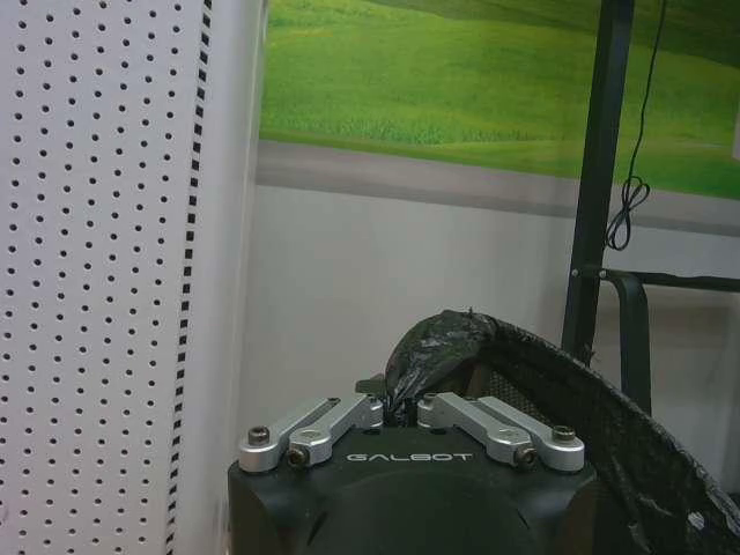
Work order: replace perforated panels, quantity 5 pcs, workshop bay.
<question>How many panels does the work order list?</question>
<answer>5 pcs</answer>
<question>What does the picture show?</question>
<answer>A black and silver gripper marked GALBOT holds or sits in front of black plastic sheeting, with a white perforated panel on the left and a green grassy picture on the wall behind.</answer>
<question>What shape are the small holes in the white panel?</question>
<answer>Round.</answer>
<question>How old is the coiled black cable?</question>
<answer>The photo can't show how old the cable is.</answer>
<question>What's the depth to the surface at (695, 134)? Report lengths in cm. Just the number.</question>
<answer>102.0</answer>
